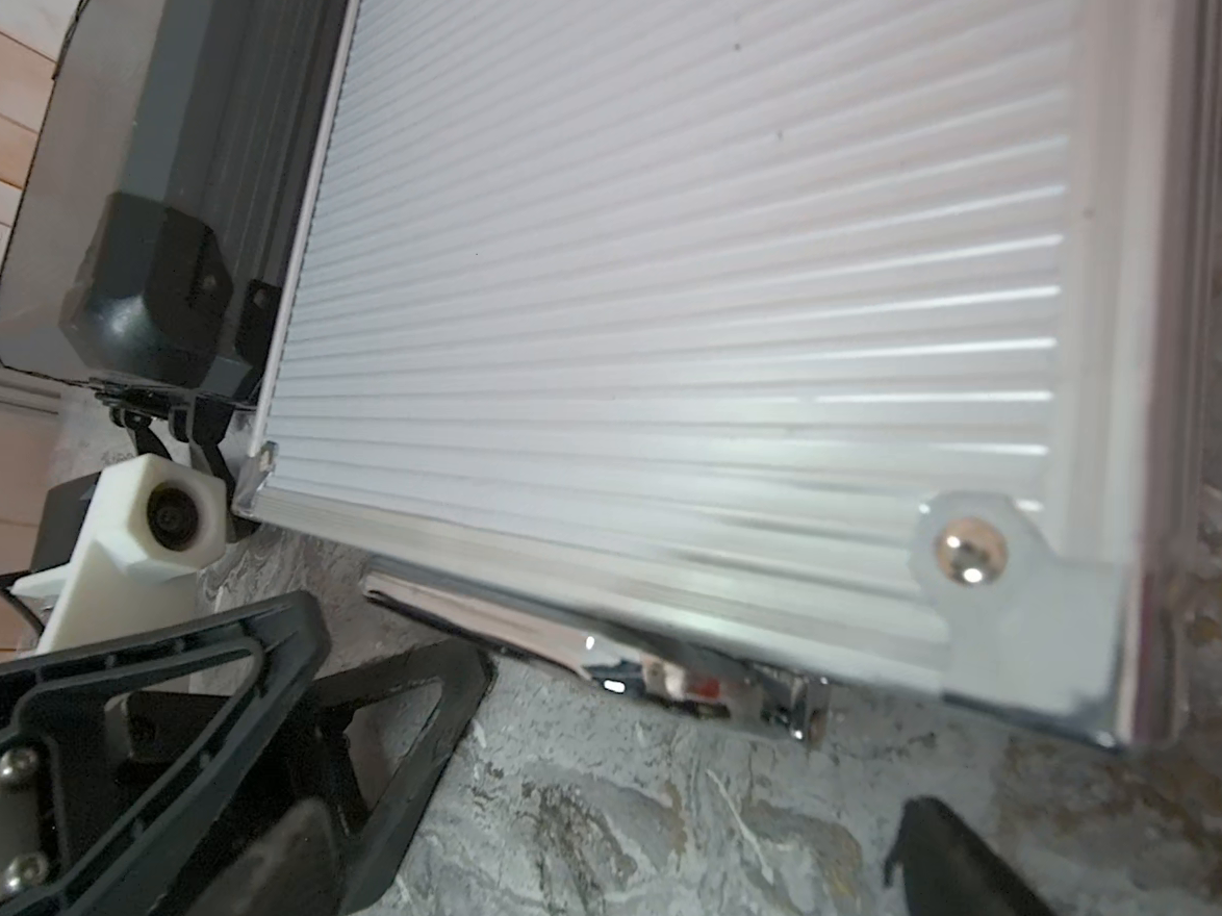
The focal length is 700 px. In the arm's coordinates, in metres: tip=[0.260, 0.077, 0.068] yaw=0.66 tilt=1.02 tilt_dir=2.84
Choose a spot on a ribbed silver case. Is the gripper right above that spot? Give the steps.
Ribbed silver case: pixel (689, 206)
Where the gripper would land: (836, 799)
Offset right in the picture ≈ 0.015 m, after correcting for the viewing angle (in raw pixels, the point is left of the landing spot)
Offset up in the picture ≈ 0.085 m
Picture right, in the arm's axes = (cos(yaw), sin(yaw)) = (cos(0.66), sin(0.66)) = (0.790, 0.613)
Picture up, in the arm's axes = (-sin(yaw), cos(yaw)) = (-0.613, 0.790)
Move = offset right · picture right + offset up · picture up = 0.015 · (0.790, 0.613) + 0.085 · (-0.613, 0.790) = (-0.040, 0.076) m
Target = tip + move = (0.260, 0.077) + (-0.040, 0.076) = (0.220, 0.153) m
Distance to move = √((-0.040)² + 0.076²) = 0.086 m
Lined up (within 0.02 m)? 0.086 ≥ 0.02, so no
